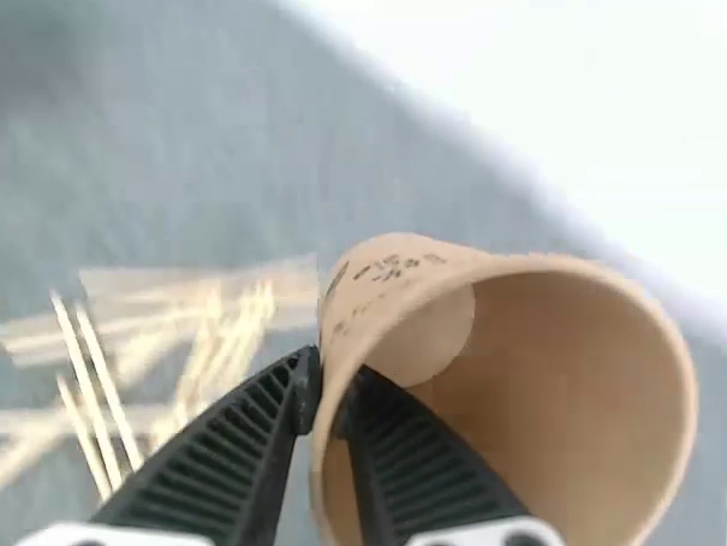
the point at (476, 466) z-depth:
9.4 centimetres
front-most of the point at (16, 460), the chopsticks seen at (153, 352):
the point at (16, 460)
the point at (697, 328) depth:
60.9 centimetres
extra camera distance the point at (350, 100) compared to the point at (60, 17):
7.6 centimetres
